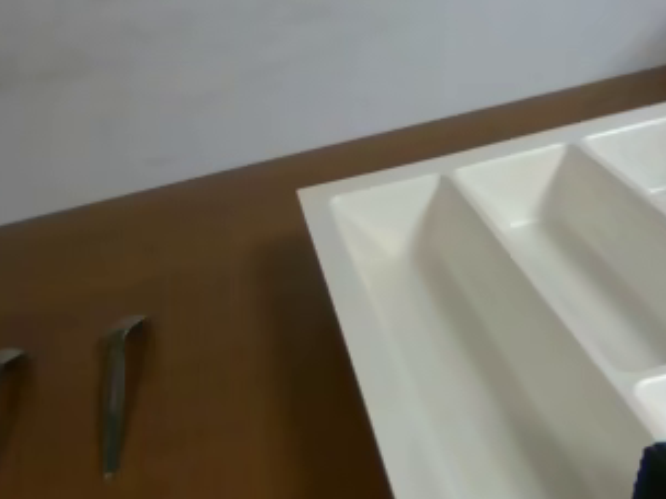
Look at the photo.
Question: So how far is the point at [566, 484] from the point at [557, 331] in mm? Use a full sentence.
Answer: The segment joining the point at [566, 484] and the point at [557, 331] has a length of 63 millimetres.

Question: ok so the point at [180, 480] and the point at [550, 119], which one is further away from the camera in this shot
Use a full sentence.
Answer: Out of the point at [180, 480] and the point at [550, 119], the one further from the camera is the point at [550, 119].

Question: which is nearer, the point at [592, 106] or the point at [566, 484]
Use a full sentence.
Answer: In the comparison between the point at [592, 106] and the point at [566, 484], the closer to the camera is the point at [566, 484].

Question: Checking: how far is the point at [557, 331] from my camera right now in mm? Use a full sentence.
Answer: The point at [557, 331] appears at a camera distance of 310 millimetres.

